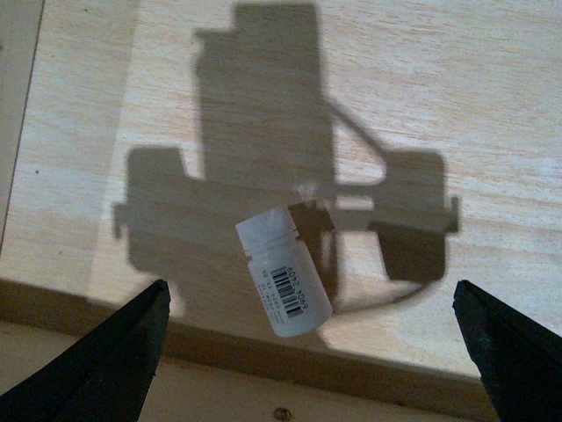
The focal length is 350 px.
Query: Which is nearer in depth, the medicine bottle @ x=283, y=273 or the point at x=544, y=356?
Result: the point at x=544, y=356
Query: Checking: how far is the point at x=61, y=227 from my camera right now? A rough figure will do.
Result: 7 in
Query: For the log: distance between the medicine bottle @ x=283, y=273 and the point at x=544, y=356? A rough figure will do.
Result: 3 in
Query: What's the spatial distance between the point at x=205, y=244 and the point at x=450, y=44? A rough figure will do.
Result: 6 in
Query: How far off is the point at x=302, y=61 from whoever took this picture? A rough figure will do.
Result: 6 in
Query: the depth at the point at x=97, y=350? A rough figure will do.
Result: 3 in
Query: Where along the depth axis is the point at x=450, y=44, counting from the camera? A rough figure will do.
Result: 6 in
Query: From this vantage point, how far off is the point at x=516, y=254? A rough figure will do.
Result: 6 in
